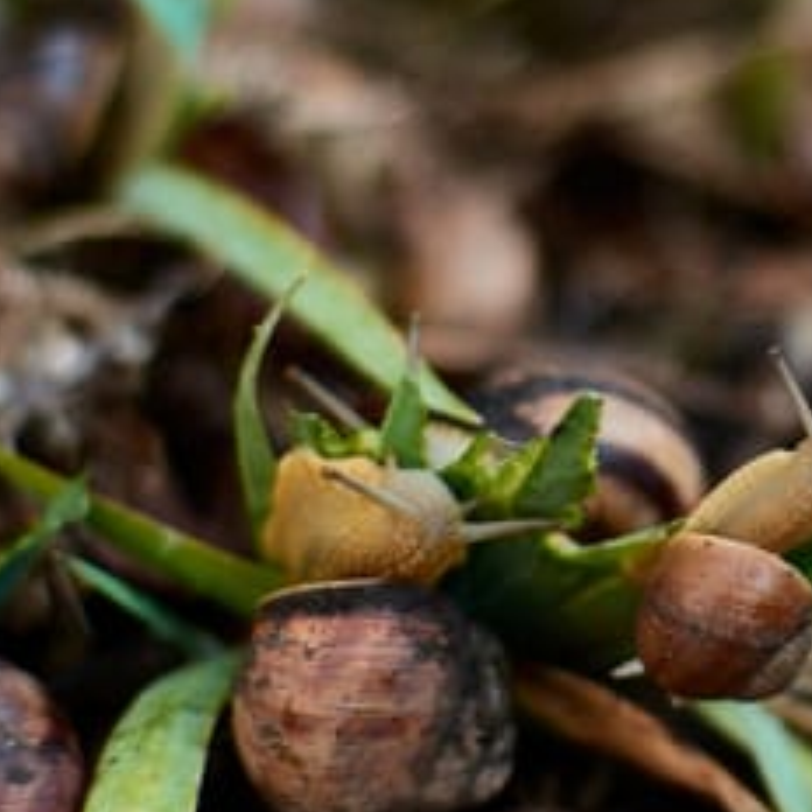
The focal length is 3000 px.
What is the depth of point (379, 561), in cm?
29.9
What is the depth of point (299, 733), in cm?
28.9
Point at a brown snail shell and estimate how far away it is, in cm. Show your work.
Pixel: (372, 708)
Endpoints: (239, 684), (512, 733)
Span in the image = √((512 - 239)² + (733 - 684)²) = 277 px
Actual span ≈ 2.7 cm
Distance from the camera = focal length × actual span / span in the image = 3000 × 2.7 / 277 = 29.2 cm
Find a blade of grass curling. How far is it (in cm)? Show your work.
Pixel: (278, 271)
Endpoints: (134, 169), (477, 418)
Span in the image = √((477 - 134)² + (418 - 169)²) = 424 px
Actual span ≈ 5.0 cm
Distance from the camera = focal length × actual span / span in the image = 3000 × 5.0 / 424 = 35.4 cm
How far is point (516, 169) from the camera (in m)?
0.447
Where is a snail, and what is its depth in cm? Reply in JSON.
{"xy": [747, 572], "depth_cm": 28.6}
